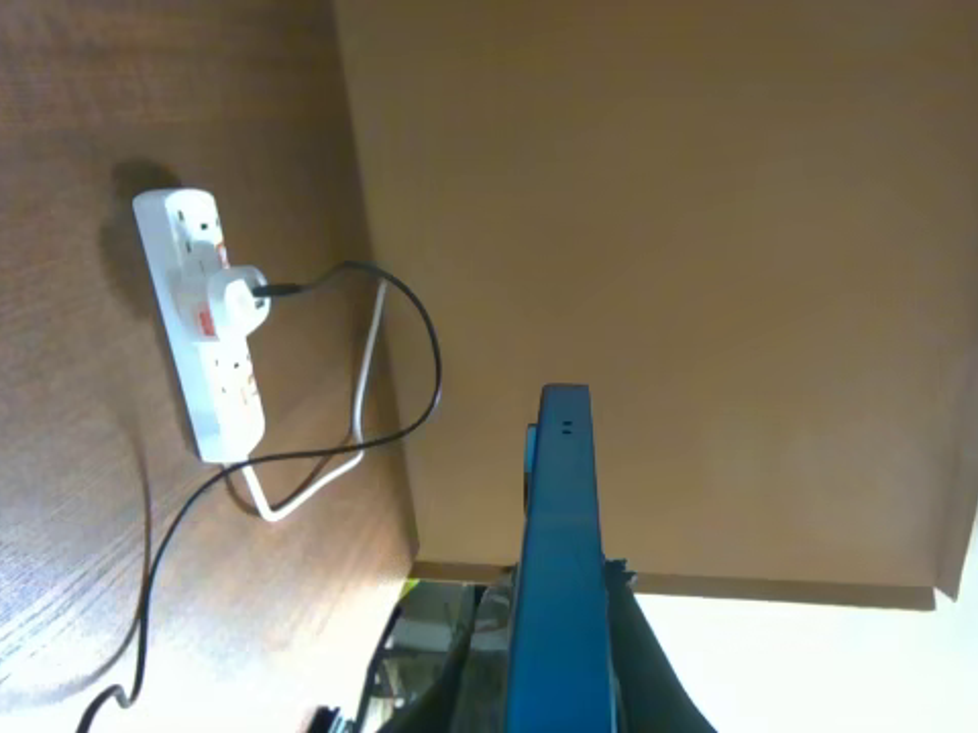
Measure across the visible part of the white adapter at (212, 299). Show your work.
True span ~ 20.4 cm
Edges: (185, 191), (251, 449)
Span in pixels = sqrt((251 - 185)**2 + (449 - 191)**2) = 266 px
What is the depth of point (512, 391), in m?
0.912
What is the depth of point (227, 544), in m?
0.543
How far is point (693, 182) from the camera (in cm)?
77.6
